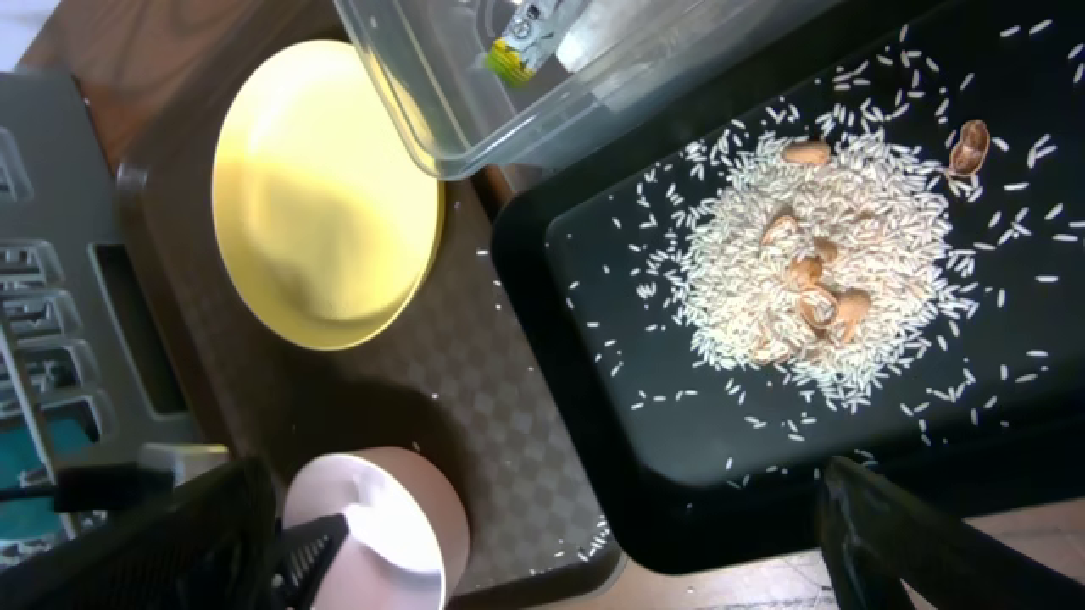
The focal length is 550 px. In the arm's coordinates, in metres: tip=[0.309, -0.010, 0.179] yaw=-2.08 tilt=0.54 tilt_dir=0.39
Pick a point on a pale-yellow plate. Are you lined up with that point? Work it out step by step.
Pale-yellow plate: at (326, 200)
Spot straight below the gripper: (702, 340)
Gap right in the picture ≈ -0.235 m
Gap up in the picture ≈ 0.073 m
Picture right, in the arm's axes = (cos(yaw), sin(yaw)) = (cos(-2.08), sin(-2.08)) = (-0.487, -0.873)
Picture up, in the arm's axes = (-sin(yaw), cos(yaw)) = (0.873, -0.487)
Move = gap right * picture right + gap up * picture up = -0.235 * (-0.487, -0.873) + 0.073 * (0.873, -0.487) = (0.178, 0.170) m
New position = tip + move = (0.309, -0.010) + (0.178, 0.170) = (0.487, 0.160) m
Distance to move = sqrt(0.178^2 + 0.170^2) = 0.246 m
Lined up (within 0.02 m)? 0.246 >= 0.02, so no
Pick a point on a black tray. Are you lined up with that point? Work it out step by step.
Black tray: at (695, 524)
Spot straight below the gripper: (702, 340)
Gap right in the picture ≈ 0.001 m
Gap up in the picture ≈ -0.090 m
Picture right, in the arm's axes = (cos(yaw), sin(yaw)) = (cos(-2.08), sin(-2.08)) = (-0.487, -0.873)
Picture up, in the arm's axes = (-sin(yaw), cos(yaw)) = (0.873, -0.487)
Move = gap right * picture right + gap up * picture up = 0.001 * (-0.487, -0.873) + (-0.090) * (0.873, -0.487) = (-0.079, 0.043) m
New position = tip + move = (0.309, -0.010) + (-0.079, 0.043) = (0.230, 0.033) m
Distance to move = sqrt((-0.079)^2 + 0.043^2) = 0.090 m
Lined up (within 0.02 m)? 0.090 >= 0.02, so no
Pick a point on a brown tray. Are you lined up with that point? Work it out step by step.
Brown tray: at (438, 387)
Spot straight below the gripper: (702, 340)
Gap right in the picture ≈ -0.153 m
Gap up in the picture ≈ -0.041 m
Picture right, in the arm's axes = (cos(yaw), sin(yaw)) = (cos(-2.08), sin(-2.08)) = (-0.487, -0.873)
Picture up, in the arm's axes = (-sin(yaw), cos(yaw)) = (0.873, -0.487)
Move = gap right * picture right + gap up * picture up = -0.153 * (-0.487, -0.873) + (-0.041) * (0.873, -0.487) = (0.039, 0.154) m
New position = tip + move = (0.309, -0.010) + (0.039, 0.154) = (0.348, 0.144) m
Distance to move = sqrt(0.039^2 + 0.154^2) = 0.159 m
Lined up (within 0.02 m)? 0.159 >= 0.02, so no
